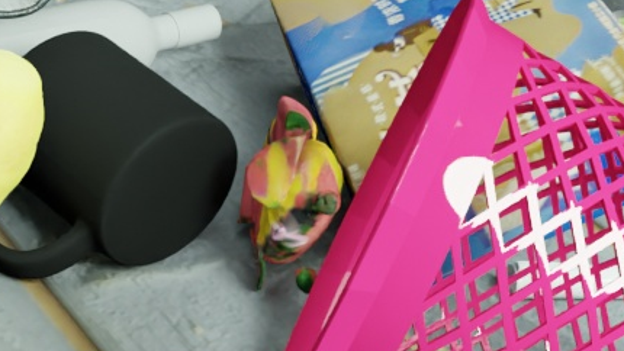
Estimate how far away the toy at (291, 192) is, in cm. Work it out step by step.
Endpoints: (286, 96), (260, 288)
Physical span ≈ 9.1 cm
Span in pixels = √((286 − 260)² + (288 − 96)²) = 194 px
Focal length ≈ 1330 px
Depth = focal length × physical span / span in pixels = 1330 × 9.1 / 194 = 62.4 cm
